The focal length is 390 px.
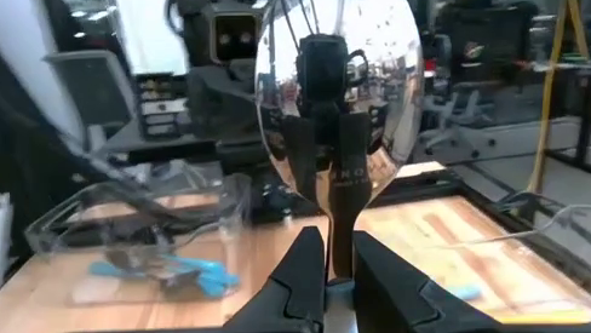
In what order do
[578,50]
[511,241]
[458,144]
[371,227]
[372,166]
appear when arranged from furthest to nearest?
[458,144] > [578,50] > [371,227] > [511,241] > [372,166]

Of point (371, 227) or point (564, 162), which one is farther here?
point (564, 162)

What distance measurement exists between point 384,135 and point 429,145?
139.01 inches

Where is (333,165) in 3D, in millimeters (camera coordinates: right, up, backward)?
(10, 0, -98)

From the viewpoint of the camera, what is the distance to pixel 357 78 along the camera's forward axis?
94 millimetres

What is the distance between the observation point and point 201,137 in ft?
1.098

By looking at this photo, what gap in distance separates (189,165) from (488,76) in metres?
1.841

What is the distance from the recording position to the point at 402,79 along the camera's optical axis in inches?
3.86

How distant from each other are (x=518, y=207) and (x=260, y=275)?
40.2 cm

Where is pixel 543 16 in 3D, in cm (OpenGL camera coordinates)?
(141.1, 85.6, -218.3)

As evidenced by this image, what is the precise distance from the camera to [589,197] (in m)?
2.380

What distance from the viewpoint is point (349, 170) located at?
0.098 meters

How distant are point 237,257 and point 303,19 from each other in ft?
1.553

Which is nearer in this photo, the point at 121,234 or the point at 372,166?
the point at 372,166

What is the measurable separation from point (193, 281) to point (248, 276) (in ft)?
0.236

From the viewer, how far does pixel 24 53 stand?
113.80 inches

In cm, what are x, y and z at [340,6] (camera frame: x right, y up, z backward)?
(1.1, 3.8, -9.4)

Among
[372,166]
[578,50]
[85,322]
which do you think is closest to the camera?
[372,166]

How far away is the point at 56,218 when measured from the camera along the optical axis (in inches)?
20.91

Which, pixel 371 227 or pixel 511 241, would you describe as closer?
pixel 511 241

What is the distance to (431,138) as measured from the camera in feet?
11.287

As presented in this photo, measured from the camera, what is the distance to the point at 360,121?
9.6 centimetres

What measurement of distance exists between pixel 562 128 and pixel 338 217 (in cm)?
417.6
